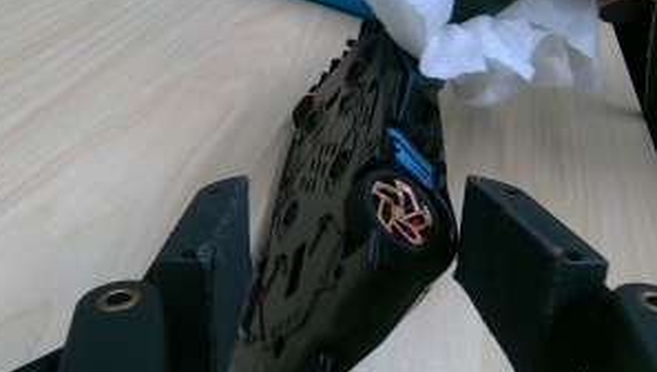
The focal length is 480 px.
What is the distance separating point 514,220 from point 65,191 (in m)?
0.143

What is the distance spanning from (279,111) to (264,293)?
0.368 feet

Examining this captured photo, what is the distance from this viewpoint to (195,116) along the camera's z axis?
20.1 centimetres

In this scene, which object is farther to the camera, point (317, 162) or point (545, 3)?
point (545, 3)

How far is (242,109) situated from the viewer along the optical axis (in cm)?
21.2

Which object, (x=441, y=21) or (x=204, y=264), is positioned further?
(x=441, y=21)

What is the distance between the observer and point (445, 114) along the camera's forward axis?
25.8cm

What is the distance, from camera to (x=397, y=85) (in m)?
0.113

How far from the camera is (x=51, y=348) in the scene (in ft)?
0.414

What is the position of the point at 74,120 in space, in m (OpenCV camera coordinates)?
(-0.097, -0.025, 0.180)

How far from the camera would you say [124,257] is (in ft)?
0.490

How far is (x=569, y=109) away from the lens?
30.2 centimetres

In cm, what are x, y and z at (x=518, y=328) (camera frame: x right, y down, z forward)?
(3.1, 2.3, 7.9)

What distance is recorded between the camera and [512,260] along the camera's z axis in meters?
0.081

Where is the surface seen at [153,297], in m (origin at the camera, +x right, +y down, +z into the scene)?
(-0.024, 0.015, 0.065)

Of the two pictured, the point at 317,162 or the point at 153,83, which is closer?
the point at 317,162

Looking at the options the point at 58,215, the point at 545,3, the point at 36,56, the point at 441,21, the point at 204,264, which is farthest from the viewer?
the point at 36,56

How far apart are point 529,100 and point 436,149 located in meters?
0.221

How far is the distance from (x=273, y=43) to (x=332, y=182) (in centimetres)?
16.2

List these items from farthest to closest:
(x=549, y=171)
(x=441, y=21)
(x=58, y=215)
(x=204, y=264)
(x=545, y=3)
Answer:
(x=549, y=171)
(x=545, y=3)
(x=58, y=215)
(x=441, y=21)
(x=204, y=264)

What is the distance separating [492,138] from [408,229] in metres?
0.189

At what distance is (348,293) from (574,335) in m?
0.034

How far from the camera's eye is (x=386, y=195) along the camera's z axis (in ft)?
0.280
